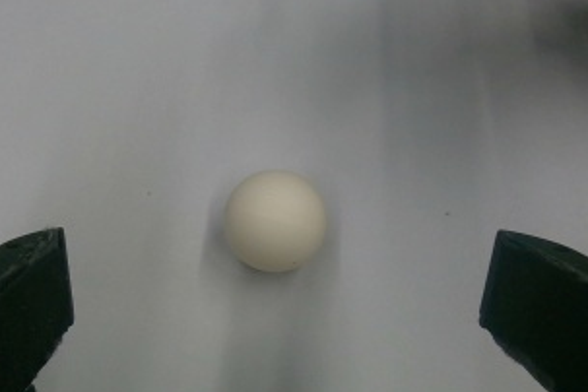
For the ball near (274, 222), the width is 0.039 m.
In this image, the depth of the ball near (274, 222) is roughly 0.152 m.
